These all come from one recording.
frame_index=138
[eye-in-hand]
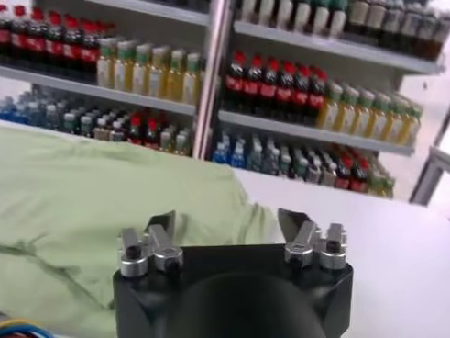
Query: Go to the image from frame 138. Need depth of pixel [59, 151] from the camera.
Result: 18.2 in
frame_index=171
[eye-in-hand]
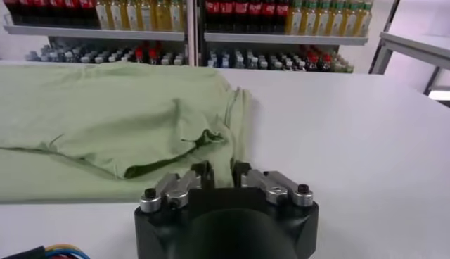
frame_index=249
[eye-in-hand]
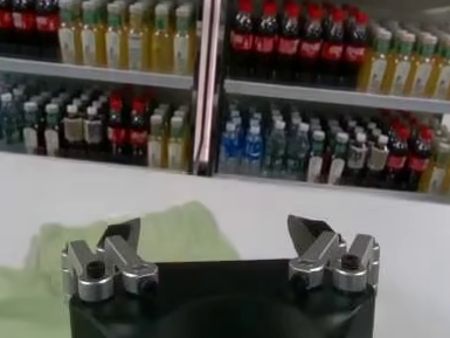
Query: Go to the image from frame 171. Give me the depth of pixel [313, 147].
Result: 10.7 in
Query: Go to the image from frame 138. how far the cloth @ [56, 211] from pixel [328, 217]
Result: 13.5 in
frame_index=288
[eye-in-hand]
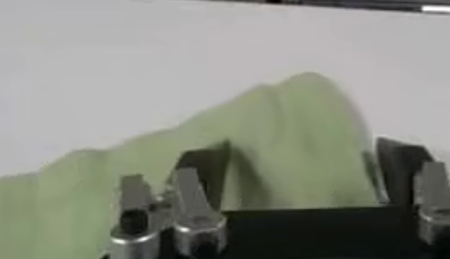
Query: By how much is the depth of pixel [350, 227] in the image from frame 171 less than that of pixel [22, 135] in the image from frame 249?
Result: 46.2 in
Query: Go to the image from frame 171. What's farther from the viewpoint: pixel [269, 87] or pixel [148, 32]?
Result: pixel [148, 32]
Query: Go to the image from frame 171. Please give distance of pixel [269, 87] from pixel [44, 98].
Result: 14.2 in
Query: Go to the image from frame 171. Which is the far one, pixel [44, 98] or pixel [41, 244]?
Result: pixel [44, 98]
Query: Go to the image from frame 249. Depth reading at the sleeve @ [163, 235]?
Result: 14.6 in
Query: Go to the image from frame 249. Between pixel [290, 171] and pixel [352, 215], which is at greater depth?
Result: pixel [290, 171]
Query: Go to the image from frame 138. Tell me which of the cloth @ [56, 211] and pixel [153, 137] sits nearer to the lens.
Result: the cloth @ [56, 211]
